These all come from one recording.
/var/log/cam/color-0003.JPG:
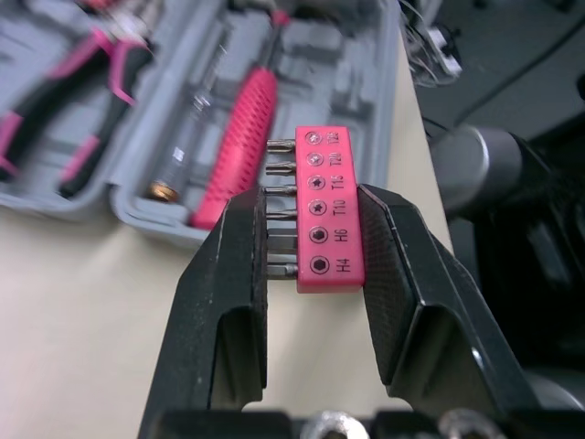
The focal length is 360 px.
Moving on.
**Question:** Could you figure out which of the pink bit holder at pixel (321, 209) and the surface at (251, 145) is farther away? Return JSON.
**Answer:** {"value": "surface at (251, 145)"}

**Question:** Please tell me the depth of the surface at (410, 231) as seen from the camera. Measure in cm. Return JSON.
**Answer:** {"value_cm": 6.7}

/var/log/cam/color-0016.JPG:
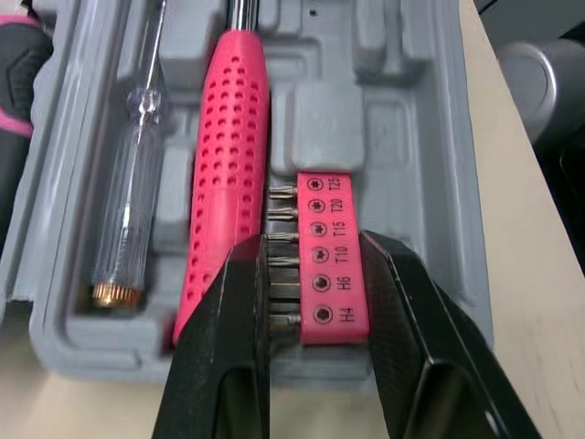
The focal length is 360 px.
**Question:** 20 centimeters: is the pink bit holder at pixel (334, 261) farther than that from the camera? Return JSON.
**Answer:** {"value": false}

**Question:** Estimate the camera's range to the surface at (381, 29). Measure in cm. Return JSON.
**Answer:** {"value_cm": 12.0}

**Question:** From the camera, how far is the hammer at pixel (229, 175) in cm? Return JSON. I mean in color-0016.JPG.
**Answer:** {"value_cm": 10.1}

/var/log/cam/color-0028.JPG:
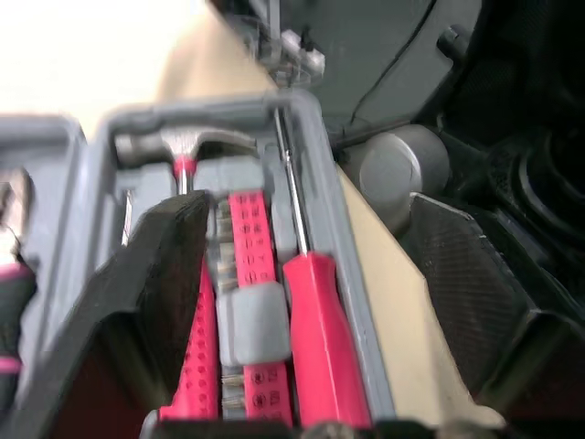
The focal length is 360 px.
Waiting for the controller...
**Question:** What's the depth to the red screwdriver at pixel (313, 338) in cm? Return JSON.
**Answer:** {"value_cm": 13.6}

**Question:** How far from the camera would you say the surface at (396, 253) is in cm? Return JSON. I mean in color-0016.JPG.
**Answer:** {"value_cm": 7.5}

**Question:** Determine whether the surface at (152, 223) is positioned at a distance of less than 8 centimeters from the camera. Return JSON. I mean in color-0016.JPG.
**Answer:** {"value": false}

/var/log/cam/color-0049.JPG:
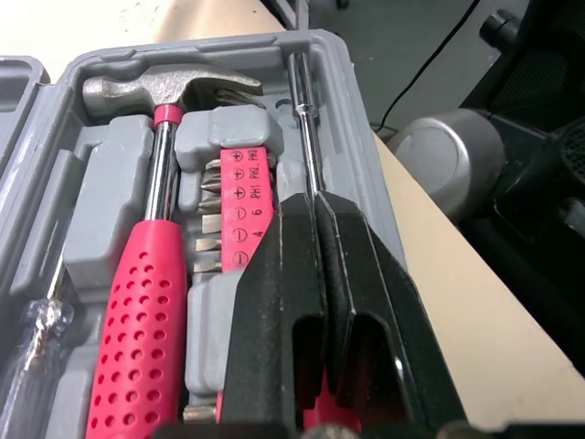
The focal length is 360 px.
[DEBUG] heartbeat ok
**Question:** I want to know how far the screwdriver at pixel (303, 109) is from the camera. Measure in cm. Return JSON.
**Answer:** {"value_cm": 13.7}

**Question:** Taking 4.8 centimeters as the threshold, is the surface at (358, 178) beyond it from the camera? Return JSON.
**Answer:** {"value": true}

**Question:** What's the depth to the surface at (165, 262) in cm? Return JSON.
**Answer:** {"value_cm": 10.4}

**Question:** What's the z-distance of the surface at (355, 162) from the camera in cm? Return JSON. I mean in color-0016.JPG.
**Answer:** {"value_cm": 10.4}

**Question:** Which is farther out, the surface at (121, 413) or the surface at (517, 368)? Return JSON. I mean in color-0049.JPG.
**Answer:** {"value": "surface at (517, 368)"}

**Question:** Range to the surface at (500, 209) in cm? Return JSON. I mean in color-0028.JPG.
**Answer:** {"value_cm": 30.8}

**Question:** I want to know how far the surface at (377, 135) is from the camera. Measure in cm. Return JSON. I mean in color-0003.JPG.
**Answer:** {"value_cm": 20.8}

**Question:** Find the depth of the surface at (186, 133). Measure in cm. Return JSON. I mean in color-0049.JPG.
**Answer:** {"value_cm": 13.2}

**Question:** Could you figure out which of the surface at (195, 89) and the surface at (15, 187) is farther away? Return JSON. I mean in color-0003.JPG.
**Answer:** {"value": "surface at (195, 89)"}

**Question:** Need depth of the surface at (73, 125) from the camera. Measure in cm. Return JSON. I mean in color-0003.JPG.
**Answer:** {"value_cm": 20.5}

